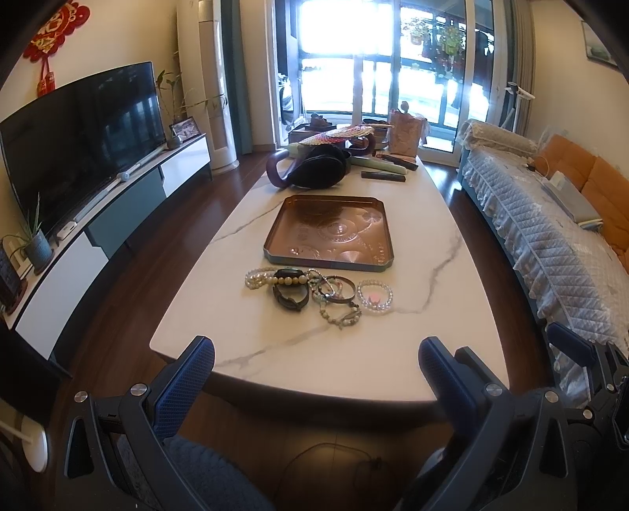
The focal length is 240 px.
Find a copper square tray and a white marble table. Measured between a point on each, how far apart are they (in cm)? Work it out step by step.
Copper square tray: at (328, 232), depth: about 52.6 cm
White marble table: at (392, 353), depth: about 32.2 cm
Offset across the image: about 21.7 cm
Depth offset = 52.6 - 32.2 = 20.4 cm
Distance = sqrt(offset across the image^2 + depth offset^2) = sqrt(21.7^2 + 20.4^2) = 29.8 cm
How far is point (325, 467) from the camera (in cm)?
48.4
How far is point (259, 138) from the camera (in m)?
2.137
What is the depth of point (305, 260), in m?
0.443
